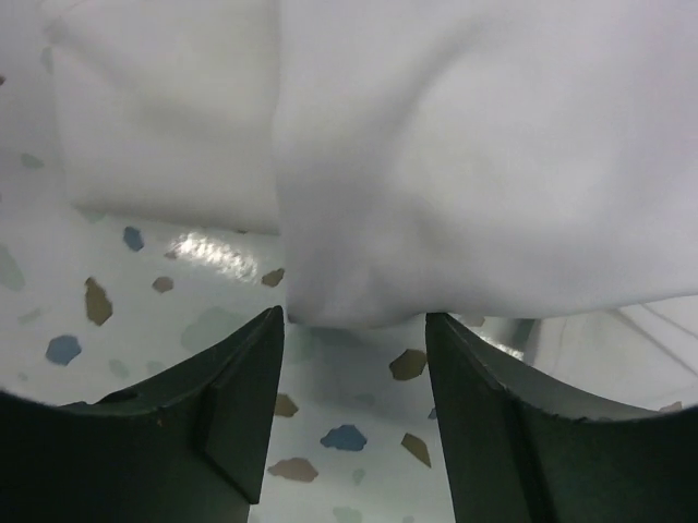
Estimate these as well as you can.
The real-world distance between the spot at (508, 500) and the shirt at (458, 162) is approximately 9 cm.
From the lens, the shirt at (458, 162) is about 12 cm away.
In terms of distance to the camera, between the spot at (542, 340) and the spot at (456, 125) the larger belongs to the spot at (542, 340).
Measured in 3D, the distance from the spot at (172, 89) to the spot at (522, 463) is 16 cm.
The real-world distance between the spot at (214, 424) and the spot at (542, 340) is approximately 13 cm.
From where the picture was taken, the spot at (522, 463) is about 6 cm away.
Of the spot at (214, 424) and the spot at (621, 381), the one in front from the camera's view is the spot at (214, 424).
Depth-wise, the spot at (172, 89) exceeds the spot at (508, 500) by 8 cm.
